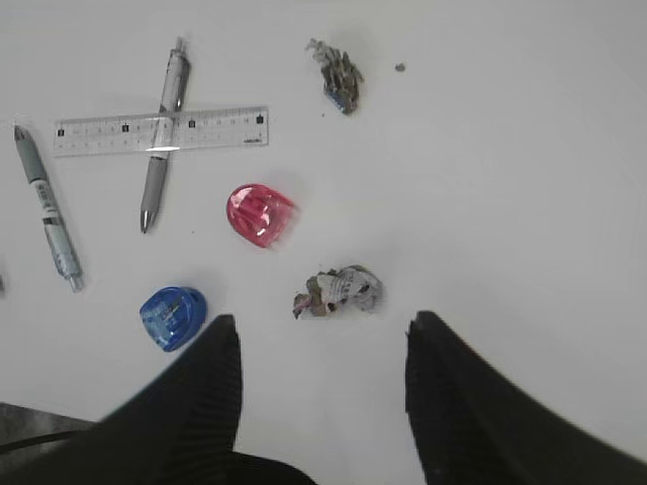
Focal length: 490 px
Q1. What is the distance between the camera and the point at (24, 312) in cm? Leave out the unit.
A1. 38.1

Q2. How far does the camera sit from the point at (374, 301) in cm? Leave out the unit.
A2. 30.4

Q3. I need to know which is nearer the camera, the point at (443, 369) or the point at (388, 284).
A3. point at (443, 369)

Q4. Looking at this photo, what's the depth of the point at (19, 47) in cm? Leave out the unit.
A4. 42.1

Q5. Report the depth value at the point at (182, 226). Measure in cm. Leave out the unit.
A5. 35.6

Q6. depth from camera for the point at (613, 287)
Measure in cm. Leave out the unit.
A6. 27.8

